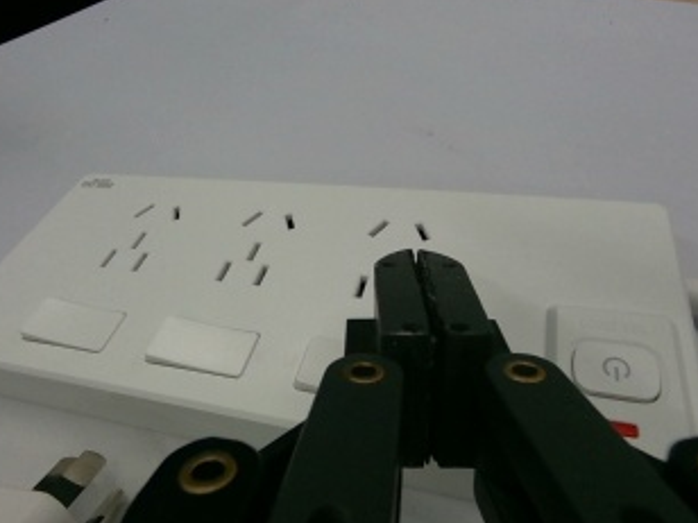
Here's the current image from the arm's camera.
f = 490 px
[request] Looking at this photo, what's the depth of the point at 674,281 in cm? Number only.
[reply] 12.1
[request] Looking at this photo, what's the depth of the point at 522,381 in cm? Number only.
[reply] 6.7
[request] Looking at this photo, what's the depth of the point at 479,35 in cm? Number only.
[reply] 28.2
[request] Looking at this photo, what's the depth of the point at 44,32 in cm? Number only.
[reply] 40.6
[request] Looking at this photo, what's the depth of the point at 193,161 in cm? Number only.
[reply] 24.1
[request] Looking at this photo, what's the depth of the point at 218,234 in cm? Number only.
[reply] 16.3
